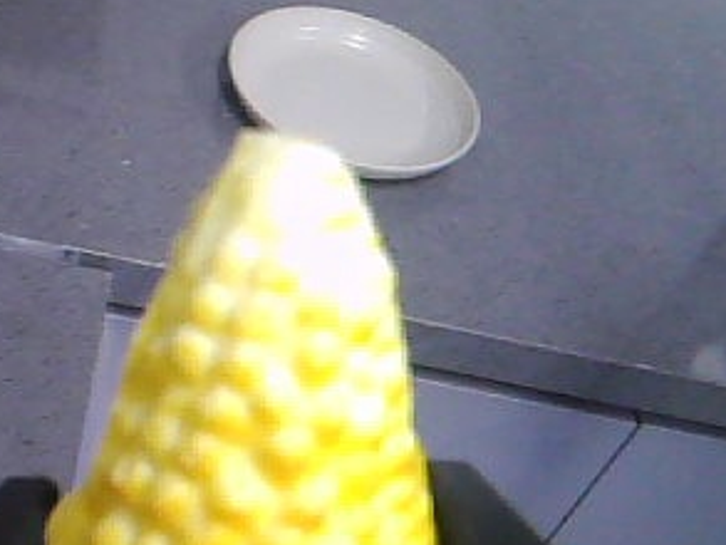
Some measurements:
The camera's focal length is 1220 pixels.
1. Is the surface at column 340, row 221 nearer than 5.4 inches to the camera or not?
Yes.
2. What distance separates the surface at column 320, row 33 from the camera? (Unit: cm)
Close to 99.3 centimeters.
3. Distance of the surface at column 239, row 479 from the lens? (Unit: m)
Its depth is about 0.095 meters.
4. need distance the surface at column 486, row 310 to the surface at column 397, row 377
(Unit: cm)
Roughly 74.9 centimeters.
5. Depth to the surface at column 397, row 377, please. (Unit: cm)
10.5 centimeters from the camera.
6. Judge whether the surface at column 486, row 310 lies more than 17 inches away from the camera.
Yes.
